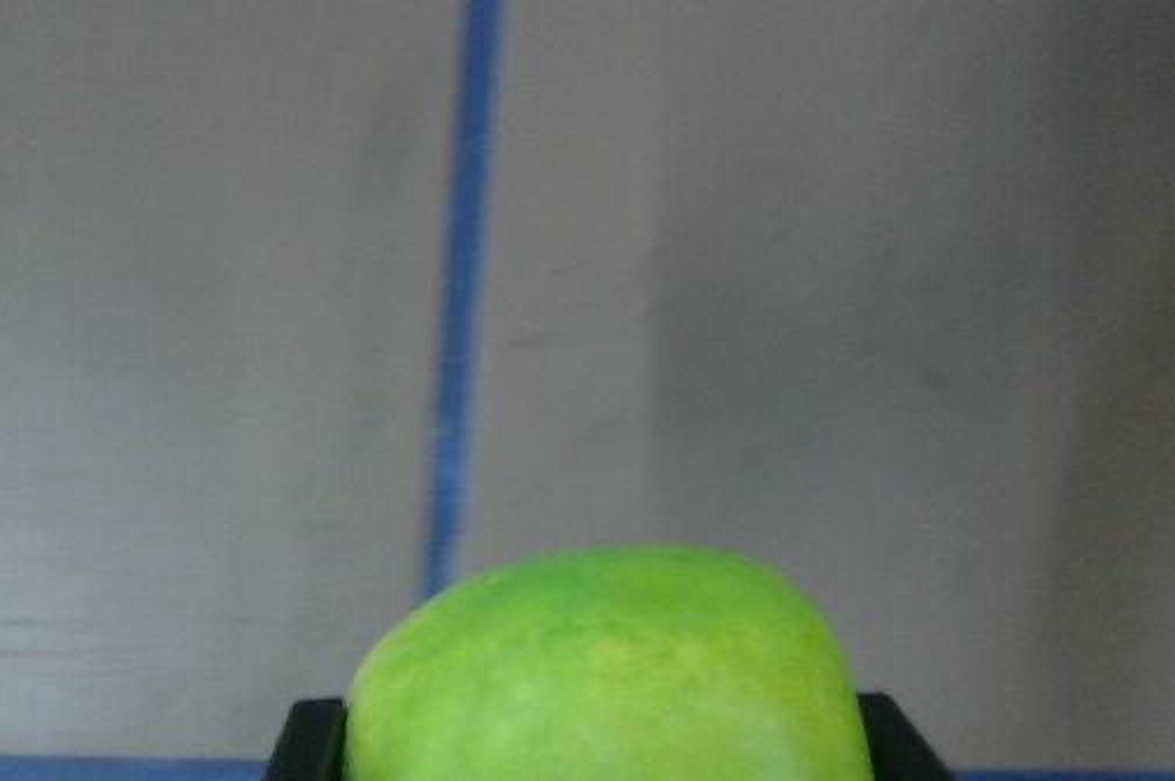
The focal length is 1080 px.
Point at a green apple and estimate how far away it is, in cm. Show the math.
Location: (608, 726)
Endpoints: (347, 728), (862, 728)
Size in pixels = 862 - 347 = 515 px
Physical size ~ 6.9 cm
Depth = focal length * physical size / size in pixels = 1080 * 6.9 / 515 = 14.5 cm
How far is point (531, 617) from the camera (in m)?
0.15
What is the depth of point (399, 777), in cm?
14.2
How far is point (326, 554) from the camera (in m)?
0.29
